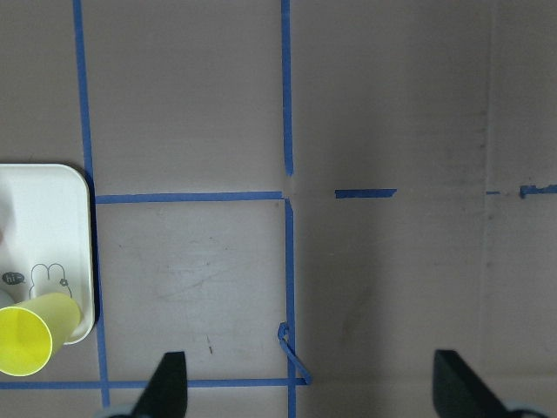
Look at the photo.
<question>In the direction the gripper is pointing, how far off is the yellow plastic cup?</question>
<answer>0.309 m</answer>
<question>How far laterally do the gripper fingers have to travel to be aligned with the yellow plastic cup?</question>
<answer>left by 0.305 m</answer>
